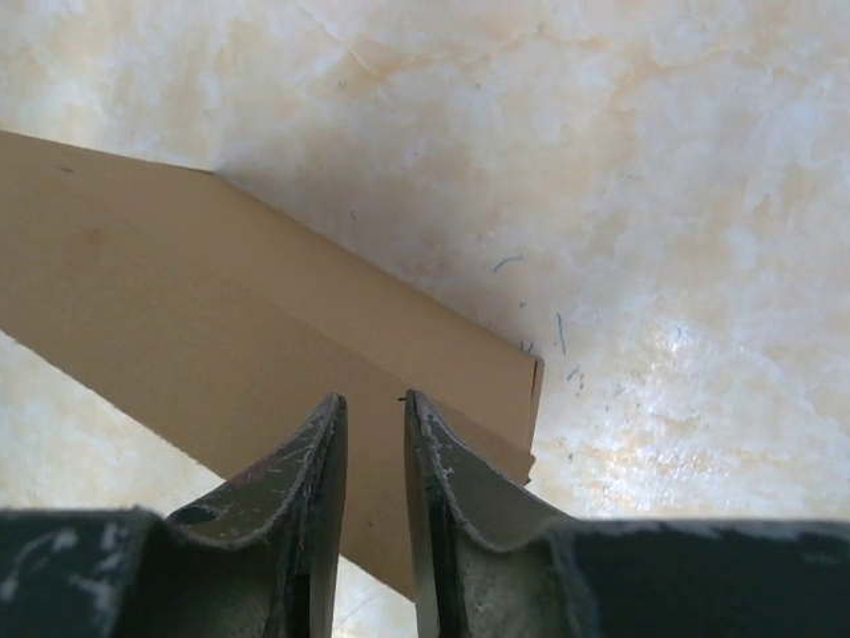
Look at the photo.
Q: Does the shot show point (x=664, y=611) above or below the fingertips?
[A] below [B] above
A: [A] below
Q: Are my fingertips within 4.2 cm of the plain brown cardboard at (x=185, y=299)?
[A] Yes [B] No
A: [B] No
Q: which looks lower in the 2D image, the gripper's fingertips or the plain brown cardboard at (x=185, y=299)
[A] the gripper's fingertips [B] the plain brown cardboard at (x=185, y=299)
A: [A] the gripper's fingertips
